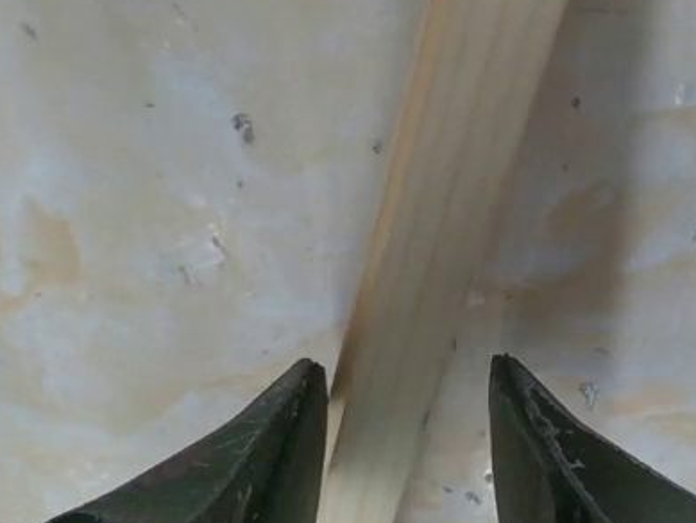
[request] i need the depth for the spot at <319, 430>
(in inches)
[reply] roughly 5.3 in
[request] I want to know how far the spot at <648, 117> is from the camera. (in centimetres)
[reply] roughly 12.3 cm
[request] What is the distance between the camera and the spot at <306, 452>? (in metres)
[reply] roughly 0.121 m
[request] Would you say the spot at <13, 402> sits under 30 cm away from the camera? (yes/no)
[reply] yes
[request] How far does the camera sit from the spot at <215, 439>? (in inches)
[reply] roughly 4.0 in
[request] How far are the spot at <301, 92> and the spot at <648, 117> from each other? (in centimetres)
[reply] roughly 6.0 cm
